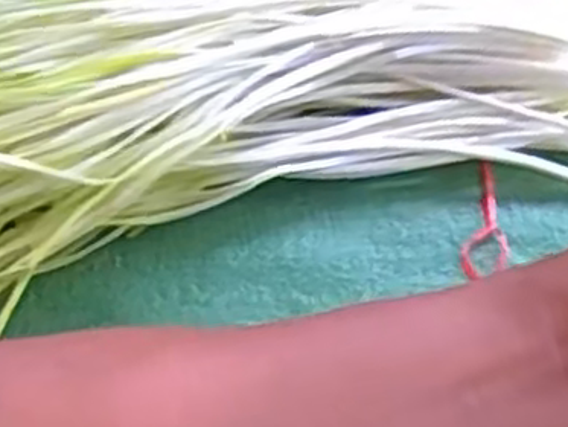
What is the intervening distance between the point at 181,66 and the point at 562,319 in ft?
1.112

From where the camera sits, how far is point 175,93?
0.596 meters

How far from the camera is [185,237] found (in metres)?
0.625

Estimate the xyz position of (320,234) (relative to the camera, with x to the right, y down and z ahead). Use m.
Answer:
(0.022, 0.013, 0.643)

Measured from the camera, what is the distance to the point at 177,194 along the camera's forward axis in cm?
61.3

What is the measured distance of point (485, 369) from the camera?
12.45 inches

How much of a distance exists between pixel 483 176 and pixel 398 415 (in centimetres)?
35.2

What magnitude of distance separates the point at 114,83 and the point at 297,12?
0.119 metres

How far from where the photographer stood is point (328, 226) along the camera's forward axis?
2.111ft

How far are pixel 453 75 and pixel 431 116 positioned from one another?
0.090 ft

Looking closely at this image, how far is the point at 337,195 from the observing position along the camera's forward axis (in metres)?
0.640

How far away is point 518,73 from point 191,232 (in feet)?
0.718

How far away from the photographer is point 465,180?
0.647 m

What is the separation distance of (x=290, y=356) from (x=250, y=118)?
0.303m

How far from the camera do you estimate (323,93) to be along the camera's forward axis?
2.070 ft

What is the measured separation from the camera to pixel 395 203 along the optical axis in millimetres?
648

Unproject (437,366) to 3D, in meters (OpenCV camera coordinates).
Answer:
(0.046, 0.046, 0.318)

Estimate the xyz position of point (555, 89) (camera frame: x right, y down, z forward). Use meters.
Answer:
(0.162, -0.075, 0.642)
